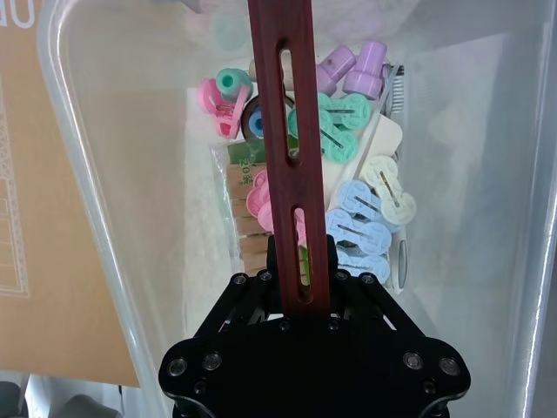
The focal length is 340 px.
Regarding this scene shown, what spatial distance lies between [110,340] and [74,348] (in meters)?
0.061

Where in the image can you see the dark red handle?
[284,130]

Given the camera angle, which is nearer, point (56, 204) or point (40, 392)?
point (56, 204)

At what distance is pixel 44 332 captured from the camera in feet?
1.632

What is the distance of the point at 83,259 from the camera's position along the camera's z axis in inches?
18.20

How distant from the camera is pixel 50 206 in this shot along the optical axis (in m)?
0.444

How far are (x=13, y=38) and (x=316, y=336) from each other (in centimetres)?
47.9

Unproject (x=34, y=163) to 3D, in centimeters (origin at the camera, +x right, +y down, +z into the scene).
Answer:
(-30.8, -5.9, 42.9)

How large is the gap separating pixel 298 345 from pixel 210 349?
0.096 feet

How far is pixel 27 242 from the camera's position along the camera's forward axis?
1.509ft

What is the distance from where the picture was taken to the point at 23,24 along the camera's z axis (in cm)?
38.3

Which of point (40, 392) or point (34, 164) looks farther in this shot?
point (40, 392)

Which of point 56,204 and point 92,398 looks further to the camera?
point 92,398

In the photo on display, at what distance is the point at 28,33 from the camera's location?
1.264 feet

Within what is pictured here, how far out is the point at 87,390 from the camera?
600 mm

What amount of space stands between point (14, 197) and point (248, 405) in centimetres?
48.8

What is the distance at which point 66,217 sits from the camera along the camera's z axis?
1.467 ft

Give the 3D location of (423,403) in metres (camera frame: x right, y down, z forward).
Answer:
(0.042, 0.055, 0.096)
